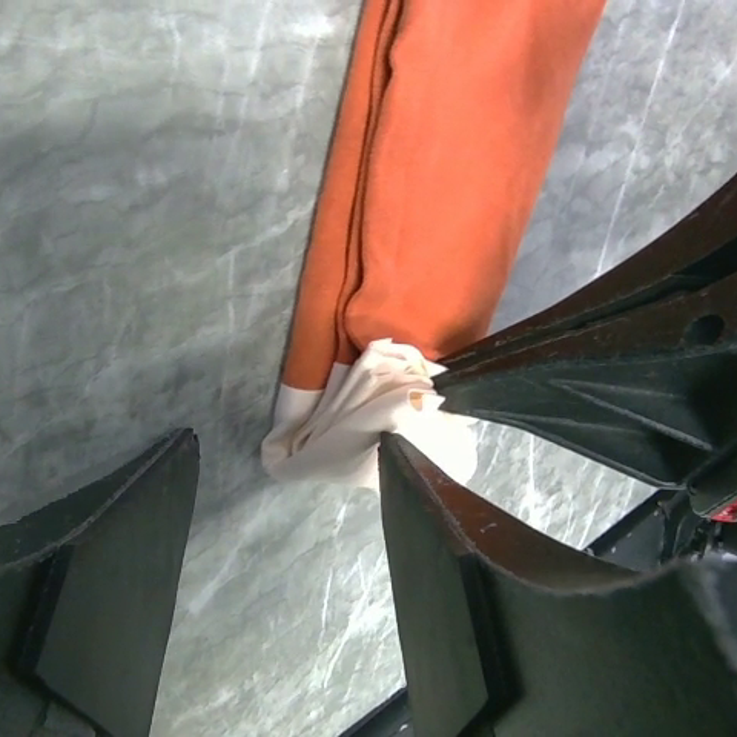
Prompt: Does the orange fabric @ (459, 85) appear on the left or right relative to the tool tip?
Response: Right!

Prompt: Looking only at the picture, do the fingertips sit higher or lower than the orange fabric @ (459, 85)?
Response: Lower

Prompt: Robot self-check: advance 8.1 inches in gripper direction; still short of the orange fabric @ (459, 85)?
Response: no

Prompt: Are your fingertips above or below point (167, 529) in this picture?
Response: Above

